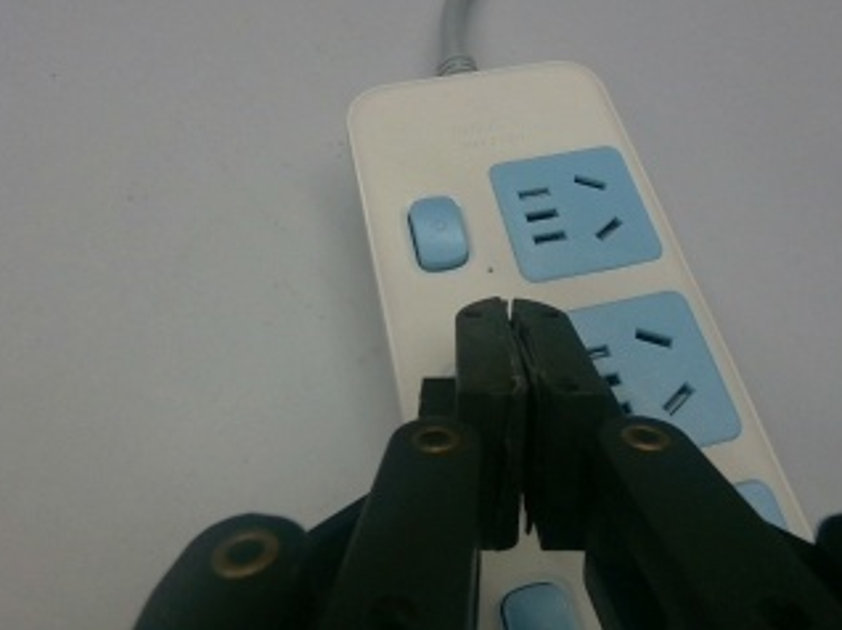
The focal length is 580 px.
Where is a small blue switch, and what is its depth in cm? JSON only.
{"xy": [435, 215], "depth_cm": 13.2}
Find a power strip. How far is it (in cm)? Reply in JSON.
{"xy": [509, 199], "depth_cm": 13.7}
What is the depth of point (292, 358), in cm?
14.9
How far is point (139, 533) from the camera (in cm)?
12.9
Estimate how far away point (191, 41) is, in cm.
19.9
